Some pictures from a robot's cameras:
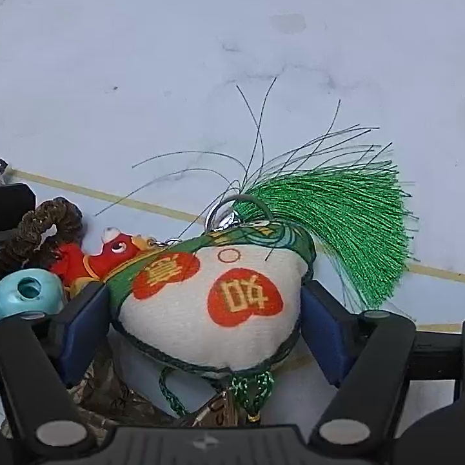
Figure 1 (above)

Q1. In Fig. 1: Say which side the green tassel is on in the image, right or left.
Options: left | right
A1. right

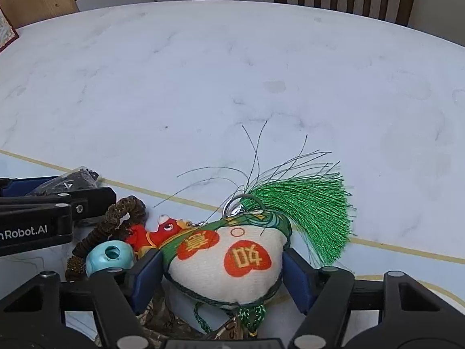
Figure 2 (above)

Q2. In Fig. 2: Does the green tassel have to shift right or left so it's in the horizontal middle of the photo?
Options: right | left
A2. left

